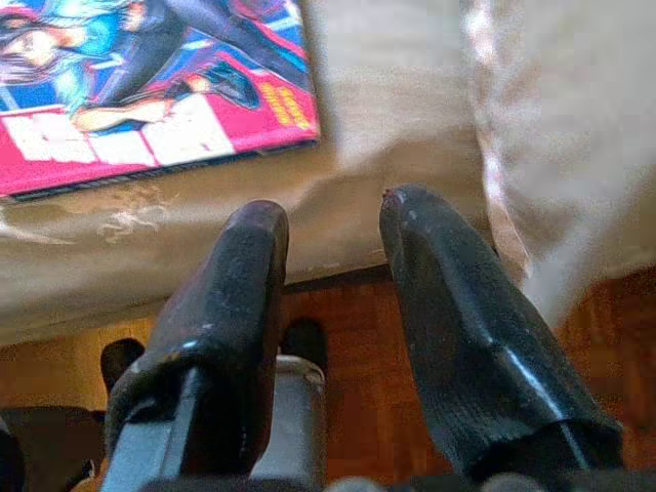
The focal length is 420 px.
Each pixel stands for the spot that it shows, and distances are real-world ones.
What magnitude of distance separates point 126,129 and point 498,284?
0.253 meters

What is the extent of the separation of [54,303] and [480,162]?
31.1cm

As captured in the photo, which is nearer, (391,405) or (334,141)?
(334,141)

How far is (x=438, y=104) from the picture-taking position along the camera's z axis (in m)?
0.236

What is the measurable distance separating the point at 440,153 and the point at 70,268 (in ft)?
0.838

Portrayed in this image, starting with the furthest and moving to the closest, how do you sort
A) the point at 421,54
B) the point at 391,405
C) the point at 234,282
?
the point at 391,405 → the point at 421,54 → the point at 234,282

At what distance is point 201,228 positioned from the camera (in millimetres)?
264

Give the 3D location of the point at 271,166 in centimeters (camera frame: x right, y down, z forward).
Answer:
(-3.3, -4.7, 25.1)

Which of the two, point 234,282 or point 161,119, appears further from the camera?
point 161,119

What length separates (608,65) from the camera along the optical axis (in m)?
0.155

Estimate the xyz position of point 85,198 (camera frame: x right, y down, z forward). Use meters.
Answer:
(-0.151, -0.029, 0.258)

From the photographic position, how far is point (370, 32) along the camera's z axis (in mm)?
243

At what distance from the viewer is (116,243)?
10.55 inches

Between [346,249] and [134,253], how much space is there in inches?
5.67

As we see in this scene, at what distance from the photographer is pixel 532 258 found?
217 mm

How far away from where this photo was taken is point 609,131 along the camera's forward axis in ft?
0.522

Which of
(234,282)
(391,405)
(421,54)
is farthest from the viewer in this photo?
(391,405)

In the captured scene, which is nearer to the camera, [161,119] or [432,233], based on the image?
[432,233]

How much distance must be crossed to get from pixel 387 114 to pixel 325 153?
4.3 cm

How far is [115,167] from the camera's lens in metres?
0.251

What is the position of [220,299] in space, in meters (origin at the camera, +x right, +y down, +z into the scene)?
(-0.015, 0.008, 0.061)

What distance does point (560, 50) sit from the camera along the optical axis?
0.163m

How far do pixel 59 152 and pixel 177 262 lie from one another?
0.326 feet
